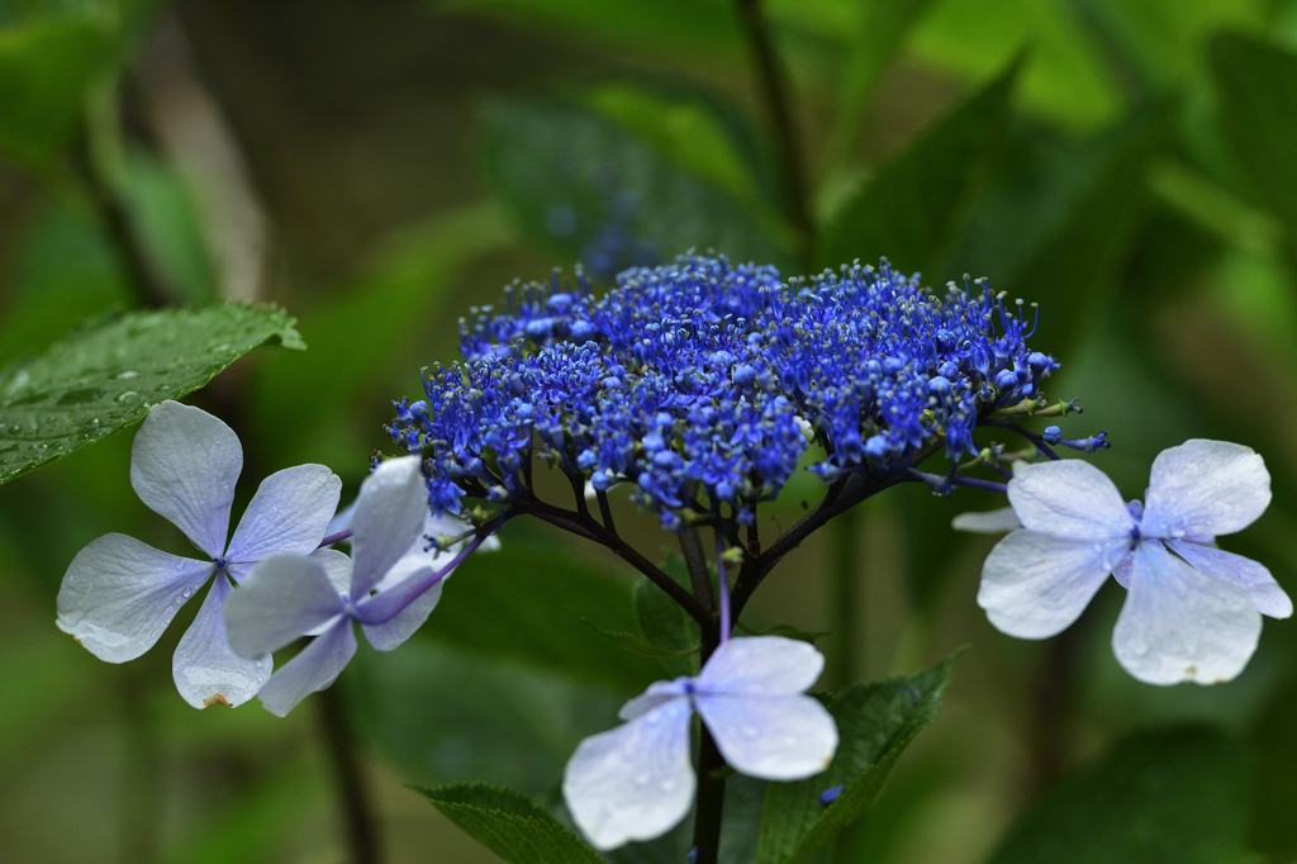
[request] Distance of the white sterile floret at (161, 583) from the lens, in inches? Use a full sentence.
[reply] The depth of the white sterile floret at (161, 583) is 6.6 inches.
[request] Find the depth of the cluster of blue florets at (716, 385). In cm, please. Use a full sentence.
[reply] Relative to the camera, the cluster of blue florets at (716, 385) sits at a depth of 16.2 centimeters.
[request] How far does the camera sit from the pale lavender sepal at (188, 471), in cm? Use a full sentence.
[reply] The z-distance from the camera to the pale lavender sepal at (188, 471) is 16.9 centimeters.
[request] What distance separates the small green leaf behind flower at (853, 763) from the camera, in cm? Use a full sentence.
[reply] In this image, the depth of the small green leaf behind flower at (853, 763) is roughly 17.7 centimeters.
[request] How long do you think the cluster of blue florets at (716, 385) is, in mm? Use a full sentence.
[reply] The real-world length of the cluster of blue florets at (716, 385) comes to approximately 63 millimeters.
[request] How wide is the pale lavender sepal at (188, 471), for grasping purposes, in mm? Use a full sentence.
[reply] The width of the pale lavender sepal at (188, 471) is 11 millimeters.
